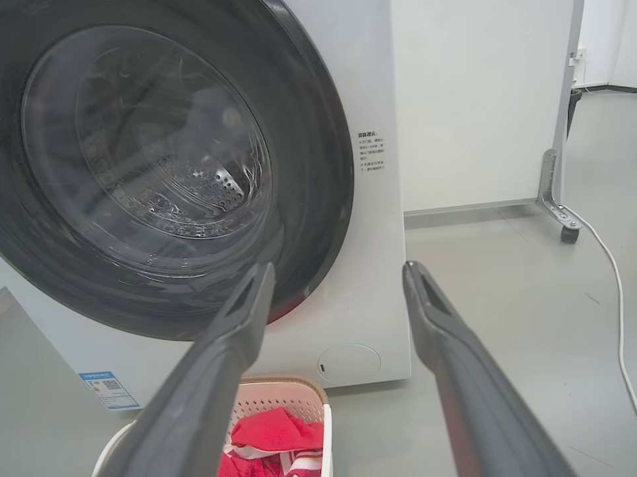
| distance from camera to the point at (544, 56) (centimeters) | 83.0 |
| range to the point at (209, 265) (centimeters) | 48.3 |
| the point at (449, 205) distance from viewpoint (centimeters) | 104.7 |
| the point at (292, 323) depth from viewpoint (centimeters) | 53.0 |
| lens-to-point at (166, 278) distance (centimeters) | 48.7 |
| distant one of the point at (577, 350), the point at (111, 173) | point at (577, 350) |
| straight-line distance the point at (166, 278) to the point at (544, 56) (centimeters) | 104.1 |
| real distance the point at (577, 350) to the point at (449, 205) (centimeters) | 58.4 |
